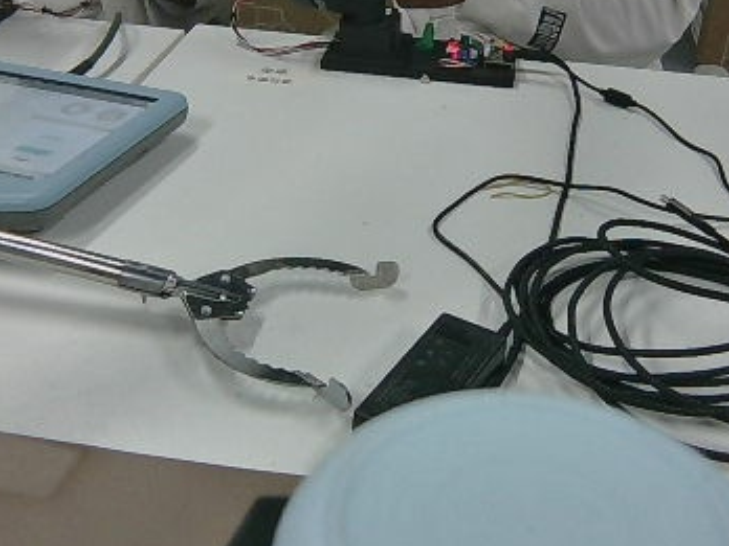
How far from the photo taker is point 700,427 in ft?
1.852

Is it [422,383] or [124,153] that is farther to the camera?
[124,153]

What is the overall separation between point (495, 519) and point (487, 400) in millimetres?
24

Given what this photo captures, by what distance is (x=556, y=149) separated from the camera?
85.0cm

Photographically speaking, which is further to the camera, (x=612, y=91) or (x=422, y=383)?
(x=612, y=91)

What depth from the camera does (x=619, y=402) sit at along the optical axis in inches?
22.48

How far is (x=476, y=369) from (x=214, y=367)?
16.1cm

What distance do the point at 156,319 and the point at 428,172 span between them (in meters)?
0.274

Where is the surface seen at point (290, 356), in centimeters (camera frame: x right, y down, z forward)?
(-4.6, 5.1, 61.4)

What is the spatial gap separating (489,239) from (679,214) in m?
0.158

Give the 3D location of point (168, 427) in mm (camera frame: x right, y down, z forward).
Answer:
(-109, 86, 563)

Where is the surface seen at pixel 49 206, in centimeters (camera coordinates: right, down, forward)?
(-21.9, -4.7, 68.9)

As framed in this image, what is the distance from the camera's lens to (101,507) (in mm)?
416

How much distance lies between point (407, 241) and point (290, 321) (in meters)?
0.126

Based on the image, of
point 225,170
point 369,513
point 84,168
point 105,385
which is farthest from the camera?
point 225,170

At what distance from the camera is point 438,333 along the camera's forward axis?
0.588 meters

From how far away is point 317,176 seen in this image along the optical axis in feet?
2.611

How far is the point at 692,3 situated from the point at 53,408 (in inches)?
39.18

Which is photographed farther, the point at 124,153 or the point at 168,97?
the point at 168,97

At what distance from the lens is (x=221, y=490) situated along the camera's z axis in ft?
1.391

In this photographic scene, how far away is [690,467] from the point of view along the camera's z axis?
0.391 ft

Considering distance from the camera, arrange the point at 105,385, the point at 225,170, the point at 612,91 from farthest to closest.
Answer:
the point at 612,91, the point at 225,170, the point at 105,385

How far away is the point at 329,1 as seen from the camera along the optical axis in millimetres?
969
